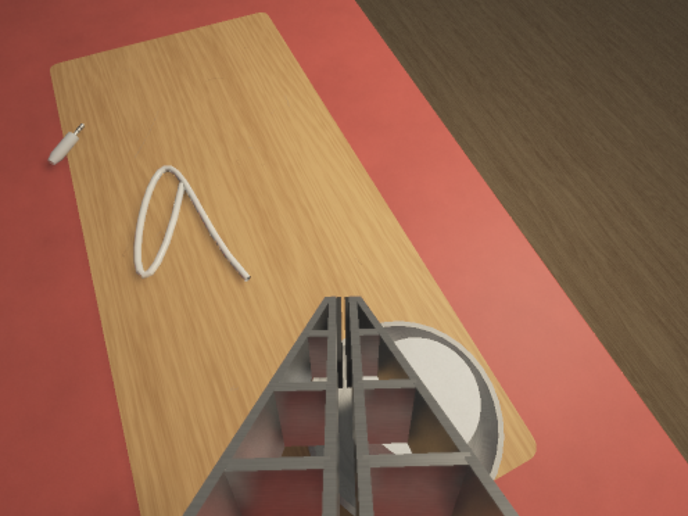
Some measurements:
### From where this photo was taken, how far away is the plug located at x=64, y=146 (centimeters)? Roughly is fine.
Approx. 33 centimeters.

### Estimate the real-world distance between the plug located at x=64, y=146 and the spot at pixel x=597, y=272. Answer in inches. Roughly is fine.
Approx. 58 inches.

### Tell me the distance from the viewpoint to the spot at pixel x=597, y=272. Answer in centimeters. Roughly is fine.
Approx. 133 centimeters.

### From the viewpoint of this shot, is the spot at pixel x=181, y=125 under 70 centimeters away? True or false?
True.

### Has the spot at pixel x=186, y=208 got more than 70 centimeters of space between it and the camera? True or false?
False.

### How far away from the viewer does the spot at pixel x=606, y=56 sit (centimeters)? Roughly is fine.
Approx. 185 centimeters.

